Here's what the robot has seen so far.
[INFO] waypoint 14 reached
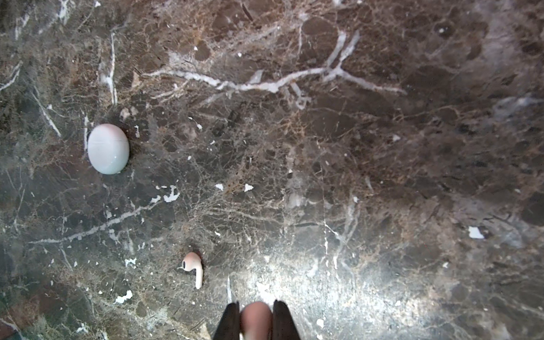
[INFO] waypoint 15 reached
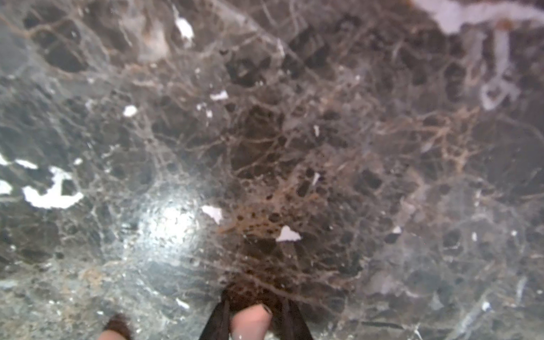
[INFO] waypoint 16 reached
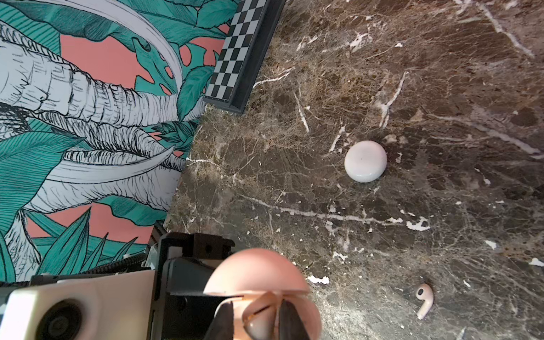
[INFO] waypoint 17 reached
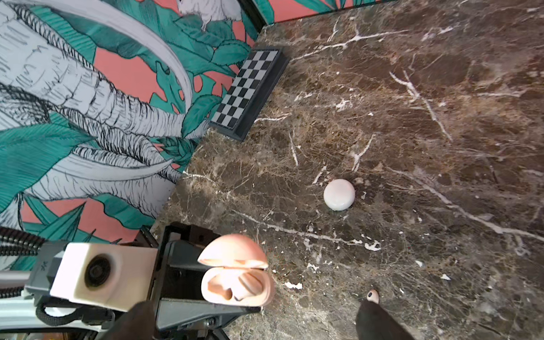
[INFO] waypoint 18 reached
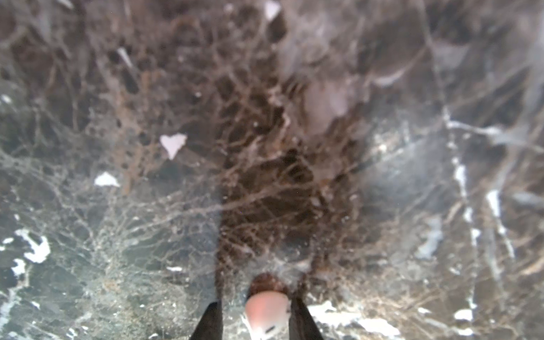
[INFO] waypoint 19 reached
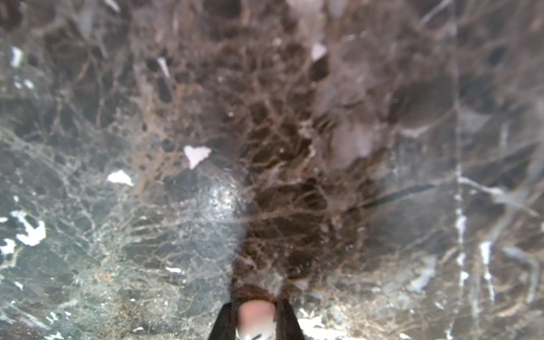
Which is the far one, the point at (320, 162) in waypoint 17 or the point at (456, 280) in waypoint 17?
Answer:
Of the pair the point at (320, 162) in waypoint 17 and the point at (456, 280) in waypoint 17, the one farther out is the point at (320, 162) in waypoint 17.
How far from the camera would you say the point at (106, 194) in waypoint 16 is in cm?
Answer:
The point at (106, 194) in waypoint 16 has a depth from the camera of 57.1 cm.
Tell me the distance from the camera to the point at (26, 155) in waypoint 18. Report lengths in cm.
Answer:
The camera is separated from the point at (26, 155) in waypoint 18 by 6.9 cm.
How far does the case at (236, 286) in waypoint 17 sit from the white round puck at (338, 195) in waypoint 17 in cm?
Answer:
The actual distance between the white round puck at (338, 195) in waypoint 17 and the case at (236, 286) in waypoint 17 is close to 27.9 cm.
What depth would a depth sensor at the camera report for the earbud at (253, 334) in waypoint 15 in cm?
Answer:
The depth of the earbud at (253, 334) in waypoint 15 is 8.7 cm.
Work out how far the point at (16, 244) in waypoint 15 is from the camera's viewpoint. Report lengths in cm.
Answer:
The point at (16, 244) in waypoint 15 appears at a camera distance of 8.2 cm.
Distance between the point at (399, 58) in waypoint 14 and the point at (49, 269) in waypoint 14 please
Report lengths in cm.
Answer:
As the crow flies, the point at (399, 58) in waypoint 14 to the point at (49, 269) in waypoint 14 is 46.8 cm.
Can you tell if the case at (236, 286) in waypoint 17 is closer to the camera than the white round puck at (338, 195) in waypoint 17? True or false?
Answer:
true
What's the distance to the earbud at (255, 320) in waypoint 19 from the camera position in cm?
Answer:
The distance from the camera to the earbud at (255, 320) in waypoint 19 is 8.9 cm.
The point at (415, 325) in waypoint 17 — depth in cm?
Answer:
The photo places the point at (415, 325) in waypoint 17 at a depth of 29.5 cm.
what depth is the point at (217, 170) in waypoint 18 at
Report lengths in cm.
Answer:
The distance from the camera to the point at (217, 170) in waypoint 18 comes out to 6.7 cm.
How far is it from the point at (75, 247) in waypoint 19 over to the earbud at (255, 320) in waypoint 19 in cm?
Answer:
From the point at (75, 247) in waypoint 19 to the earbud at (255, 320) in waypoint 19 it is 7.8 cm.
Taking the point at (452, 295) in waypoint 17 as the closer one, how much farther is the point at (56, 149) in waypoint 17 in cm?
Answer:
Seen from the camera, the point at (56, 149) in waypoint 17 lies further off than the point at (452, 295) in waypoint 17 by about 22.3 cm.
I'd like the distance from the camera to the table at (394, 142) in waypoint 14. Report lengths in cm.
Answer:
The camera sees the table at (394, 142) in waypoint 14 at a depth of 16.2 cm.
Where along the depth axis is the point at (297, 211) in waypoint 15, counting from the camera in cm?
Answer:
The camera sees the point at (297, 211) in waypoint 15 at a depth of 8.5 cm.
